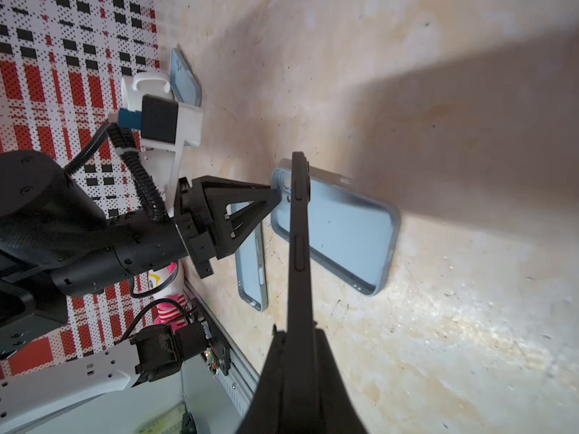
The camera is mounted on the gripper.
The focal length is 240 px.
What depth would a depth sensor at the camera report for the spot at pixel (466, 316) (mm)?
The distance between the camera and the spot at pixel (466, 316) comes out to 147 mm.
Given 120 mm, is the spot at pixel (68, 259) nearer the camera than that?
no
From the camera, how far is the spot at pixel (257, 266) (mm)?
The spot at pixel (257, 266) appears at a camera distance of 329 mm.
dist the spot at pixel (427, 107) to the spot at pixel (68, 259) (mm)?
Measured point to point, the spot at pixel (427, 107) and the spot at pixel (68, 259) are 275 mm apart.
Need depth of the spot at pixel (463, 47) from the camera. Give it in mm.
The spot at pixel (463, 47) appears at a camera distance of 129 mm.
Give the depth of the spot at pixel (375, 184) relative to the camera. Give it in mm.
The spot at pixel (375, 184) appears at a camera distance of 184 mm.
